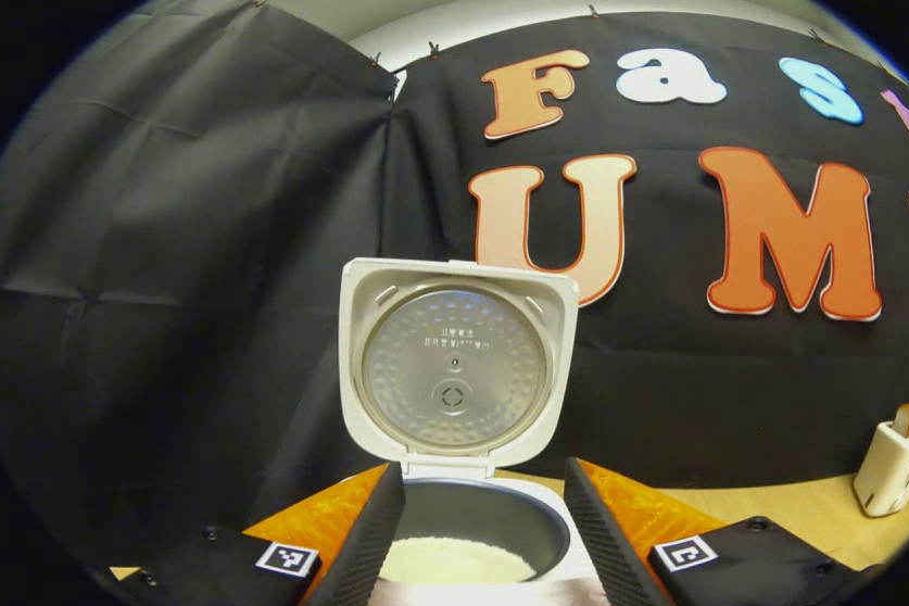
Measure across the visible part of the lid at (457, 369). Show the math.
Actual span ≈ 23.9 cm
Edges: (339, 365), (567, 374)
Span in pixels = √((567 − 339)² + (374 − 365)²) = 228 px
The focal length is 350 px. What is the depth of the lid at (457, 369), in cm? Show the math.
Depth = focal length × actual span / span in pixels = 350 × 23.9 / 228 = 36.7 cm
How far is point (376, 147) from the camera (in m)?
0.851
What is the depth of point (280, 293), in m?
0.633
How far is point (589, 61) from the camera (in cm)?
55.7
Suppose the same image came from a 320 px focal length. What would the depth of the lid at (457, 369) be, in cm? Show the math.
Depth = focal length × actual span / span in pixels = 320 × 23.9 / 228 = 33.5 cm
